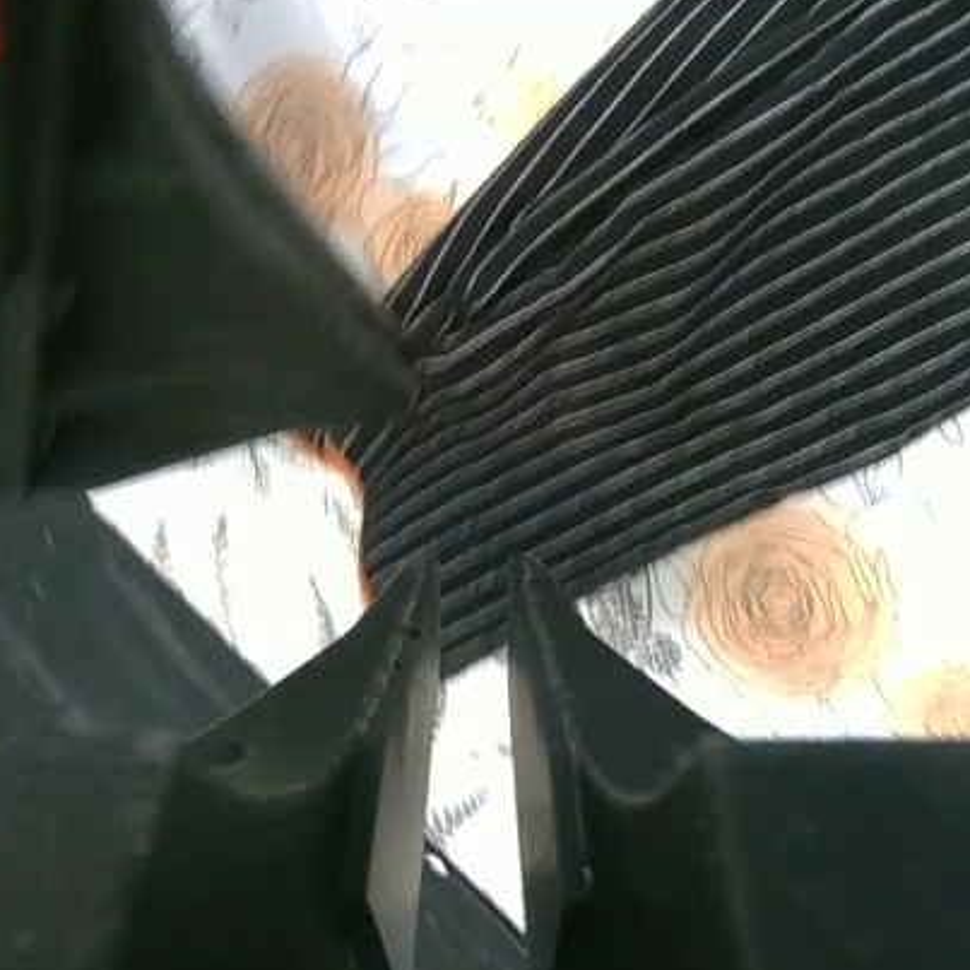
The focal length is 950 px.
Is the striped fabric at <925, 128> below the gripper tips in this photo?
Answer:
no
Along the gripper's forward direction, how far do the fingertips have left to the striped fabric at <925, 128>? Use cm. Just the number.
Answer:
7.0
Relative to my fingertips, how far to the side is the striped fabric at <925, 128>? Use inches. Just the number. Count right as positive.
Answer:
3.1
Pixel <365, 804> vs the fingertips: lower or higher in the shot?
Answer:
lower
